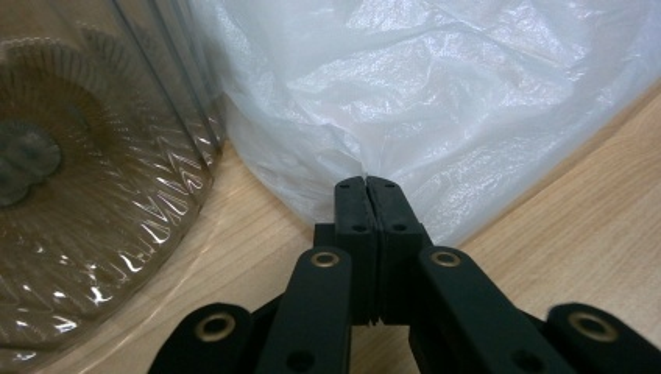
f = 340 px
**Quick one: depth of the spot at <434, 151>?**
104 mm

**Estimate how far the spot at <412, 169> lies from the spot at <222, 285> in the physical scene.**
69 mm

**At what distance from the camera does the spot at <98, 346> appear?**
99 mm

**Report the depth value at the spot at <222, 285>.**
106 mm

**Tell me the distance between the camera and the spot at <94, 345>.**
99 mm

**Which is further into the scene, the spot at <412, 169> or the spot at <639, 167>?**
the spot at <639, 167>

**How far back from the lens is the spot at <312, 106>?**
111 mm

